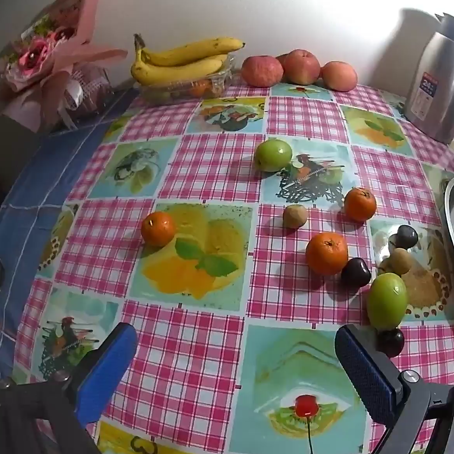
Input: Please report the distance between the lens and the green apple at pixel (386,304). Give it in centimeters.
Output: Somewhere near 16.6 cm.
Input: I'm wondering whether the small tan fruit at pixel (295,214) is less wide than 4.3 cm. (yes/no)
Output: Yes.
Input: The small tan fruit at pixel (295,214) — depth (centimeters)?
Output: Looks like 22.4 cm.
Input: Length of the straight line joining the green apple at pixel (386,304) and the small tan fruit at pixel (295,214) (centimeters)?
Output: It's about 11.9 cm.
